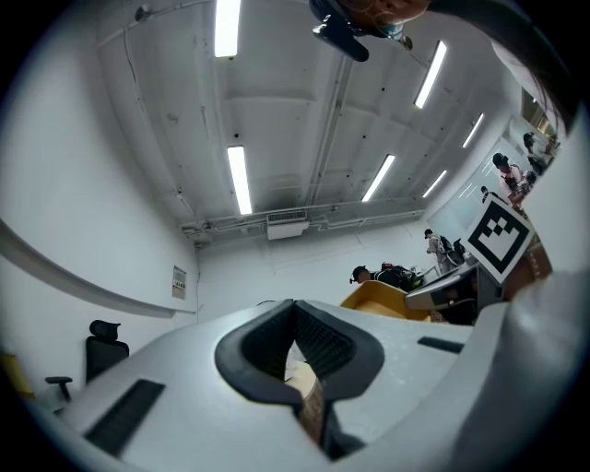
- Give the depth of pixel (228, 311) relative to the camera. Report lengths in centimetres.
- Approximately 251.9 centimetres
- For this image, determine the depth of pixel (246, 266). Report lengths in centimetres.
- Approximately 307.3 centimetres
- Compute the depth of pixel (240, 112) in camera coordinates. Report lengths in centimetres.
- Approximately 144.9 centimetres
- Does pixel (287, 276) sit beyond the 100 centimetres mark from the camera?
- Yes
